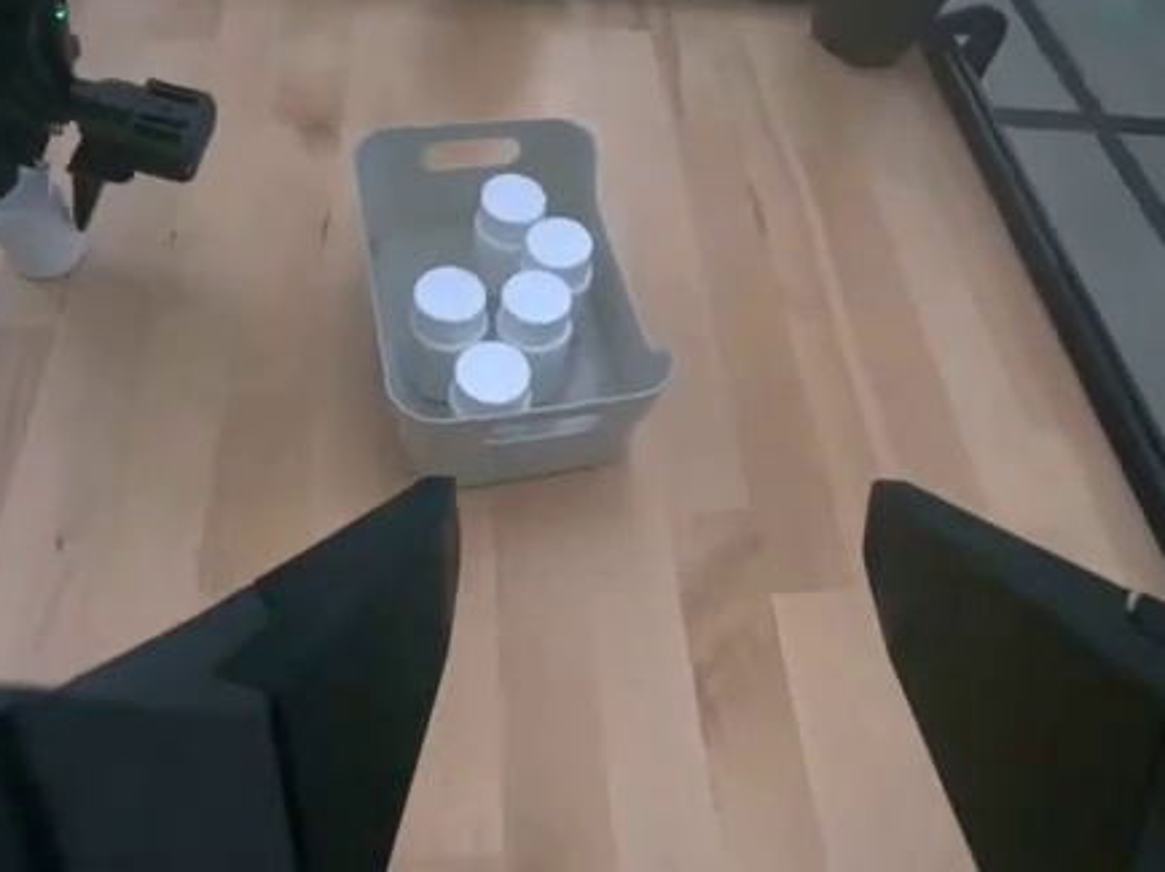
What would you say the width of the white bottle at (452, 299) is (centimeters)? 3.5 centimeters
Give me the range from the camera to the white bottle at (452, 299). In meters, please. 0.442 meters
